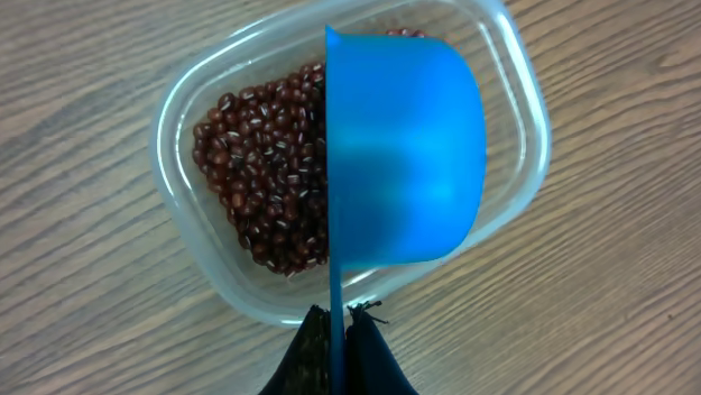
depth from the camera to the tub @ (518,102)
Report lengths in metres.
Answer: The camera is 0.164 m from the tub @ (518,102).
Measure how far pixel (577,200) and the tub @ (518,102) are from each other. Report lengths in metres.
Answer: Roughly 0.131 m.
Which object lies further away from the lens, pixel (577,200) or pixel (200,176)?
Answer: Pixel (577,200) is farther.
